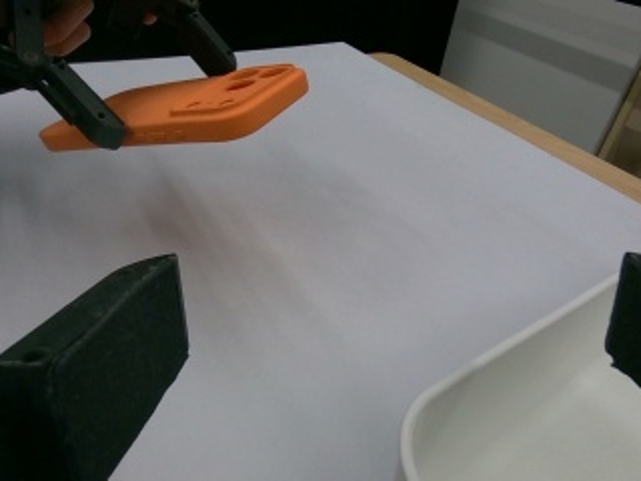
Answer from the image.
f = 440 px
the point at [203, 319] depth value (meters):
0.252
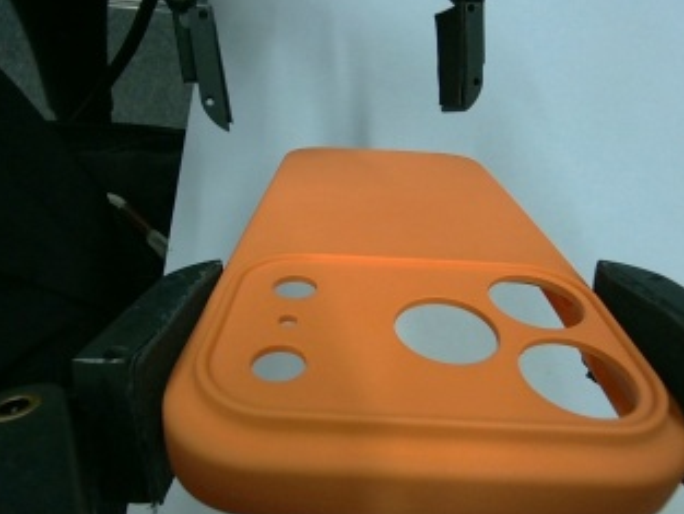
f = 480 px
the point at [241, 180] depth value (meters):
0.274
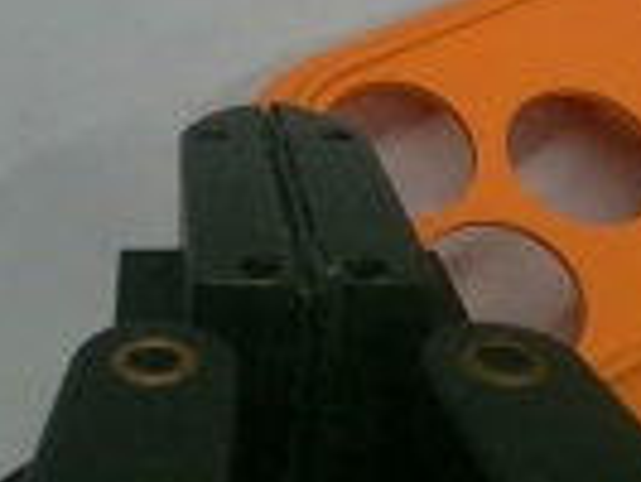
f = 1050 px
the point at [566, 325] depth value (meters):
0.104
